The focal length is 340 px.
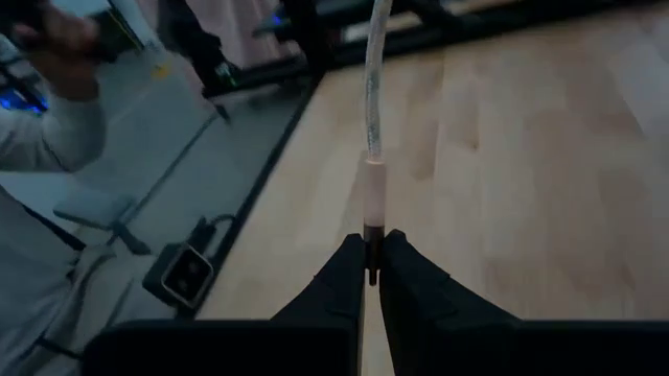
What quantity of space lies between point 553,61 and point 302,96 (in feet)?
1.15

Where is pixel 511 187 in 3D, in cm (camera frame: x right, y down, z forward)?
(15.1, -0.2, 29.3)

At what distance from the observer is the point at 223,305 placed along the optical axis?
308 millimetres

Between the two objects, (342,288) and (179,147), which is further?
(179,147)

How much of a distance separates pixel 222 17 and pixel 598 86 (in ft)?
7.33

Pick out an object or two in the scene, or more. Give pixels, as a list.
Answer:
- cable [372, 226]

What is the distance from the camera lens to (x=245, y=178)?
0.45m

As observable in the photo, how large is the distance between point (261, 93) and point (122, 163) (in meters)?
2.67

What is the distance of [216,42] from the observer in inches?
25.64

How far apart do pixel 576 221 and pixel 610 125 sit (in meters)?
0.12

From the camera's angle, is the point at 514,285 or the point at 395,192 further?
the point at 395,192

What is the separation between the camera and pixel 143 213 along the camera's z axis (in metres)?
2.08

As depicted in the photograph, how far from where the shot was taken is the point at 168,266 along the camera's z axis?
293mm

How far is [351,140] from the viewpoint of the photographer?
0.42 metres

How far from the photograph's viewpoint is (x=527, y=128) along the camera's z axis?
1.102 ft

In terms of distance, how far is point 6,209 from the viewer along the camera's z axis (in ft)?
2.12

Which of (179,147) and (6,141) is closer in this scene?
(6,141)

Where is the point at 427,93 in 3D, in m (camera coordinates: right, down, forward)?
(0.116, -0.125, 0.441)
